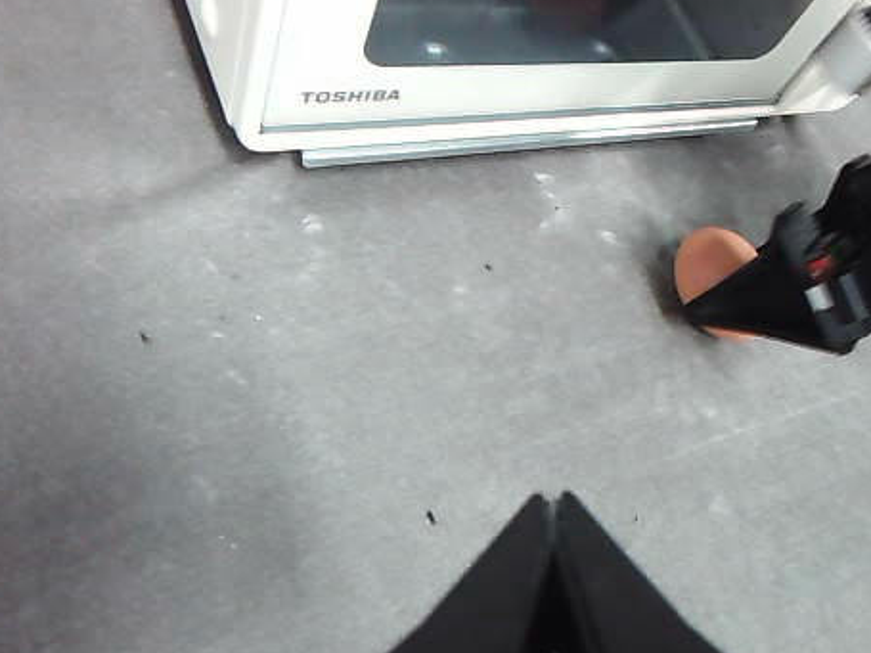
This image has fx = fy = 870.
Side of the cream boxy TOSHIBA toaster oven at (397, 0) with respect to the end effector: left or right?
left
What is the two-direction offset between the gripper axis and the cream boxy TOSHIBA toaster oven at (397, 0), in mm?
left: 58 mm, up: 65 mm
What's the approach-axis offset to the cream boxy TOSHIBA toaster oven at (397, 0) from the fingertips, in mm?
228 mm
